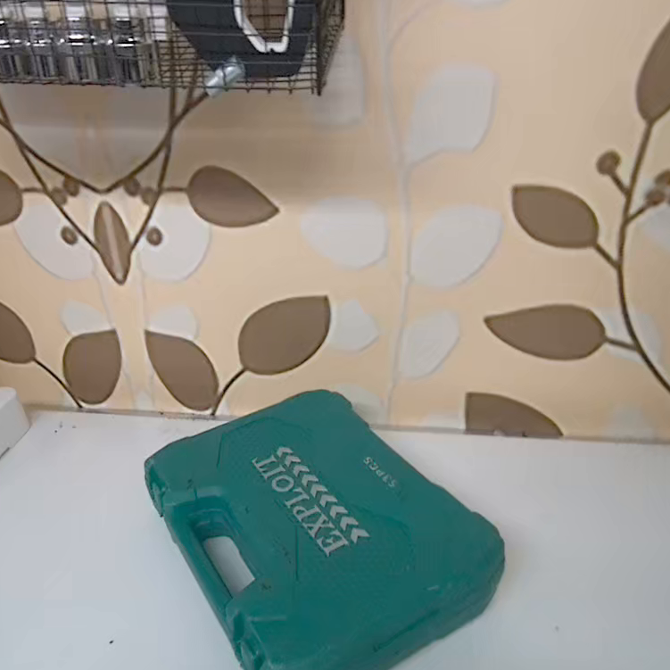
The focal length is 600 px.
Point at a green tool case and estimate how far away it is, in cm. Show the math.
Location: (376, 564)
Edges: (208, 600), (429, 481)
Span in pixels = √((429 − 208)² + (600 − 481)²) = 251 px
Real span ≈ 18.3 cm
Distance from the camera = focal length × real span ÷ span in pixels = 600 × 18.3 ÷ 251 = 43.7 cm
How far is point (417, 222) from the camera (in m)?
0.51
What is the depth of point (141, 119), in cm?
51.6
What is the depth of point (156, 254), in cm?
57.0
